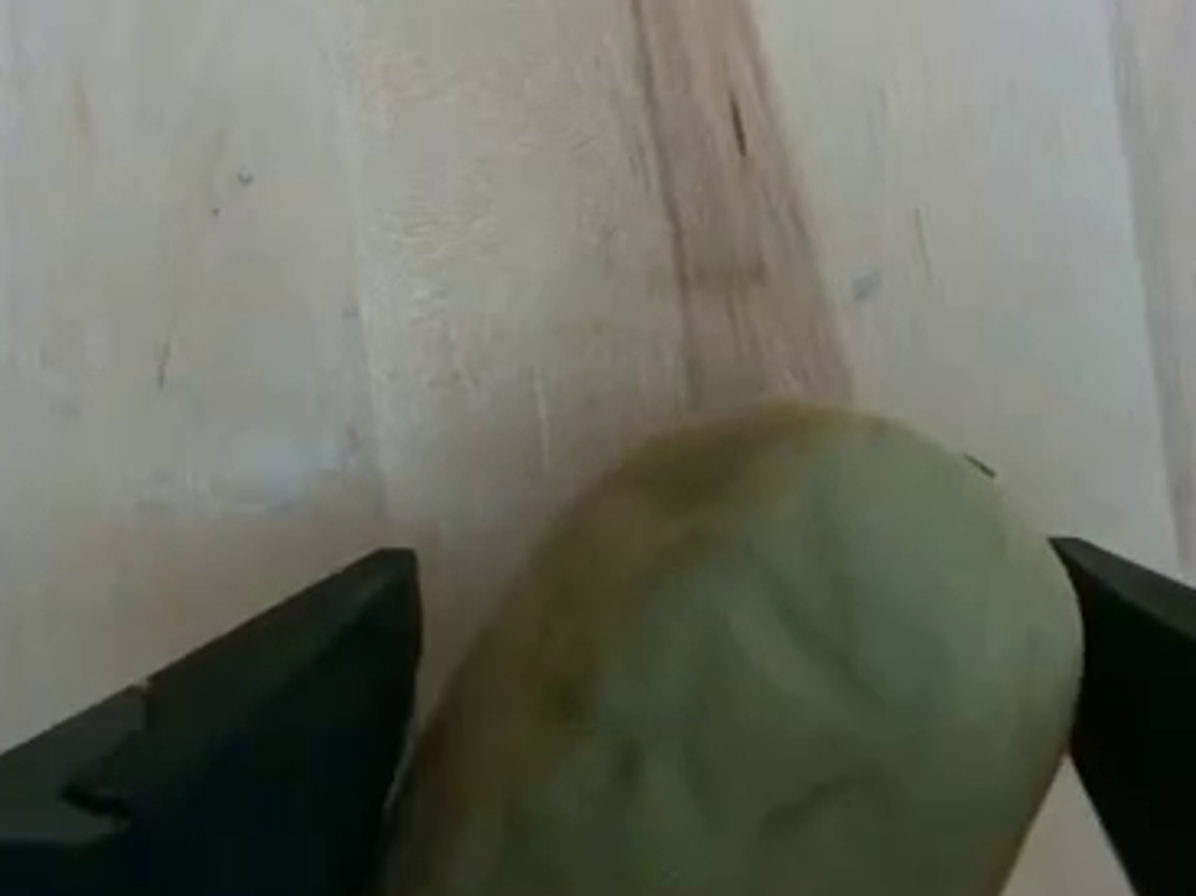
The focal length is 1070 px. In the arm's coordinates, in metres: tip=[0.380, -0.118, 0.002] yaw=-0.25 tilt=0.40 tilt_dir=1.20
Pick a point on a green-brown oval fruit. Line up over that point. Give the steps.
Green-brown oval fruit: pixel (738, 754)
Going straight down, the gripper lands at: (751, 607)
Error right in the image ≈ -0.005 m
Error up in the image ≈ -0.009 m
Image right, in the arm's axes = (cos(yaw), sin(yaw)) = (cos(-0.25), sin(-0.25)) = (0.969, -0.247)
Image up, in the arm's axes = (-sin(yaw), cos(yaw)) = (0.247, 0.969)
Move = error right * image right + error up * image up = -0.005 * (0.969, -0.247) + (-0.009) * (0.247, 0.969) = (-0.007, -0.007) m
Target = tip + move = (0.380, -0.118) + (-0.007, -0.007) = (0.373, -0.125) m
Length of the move = sqrt((-0.007)^2 + (-0.007)^2) = 0.010 m
Lined up before moving (within 0.02 m)? 0.010 < 0.02, so yes
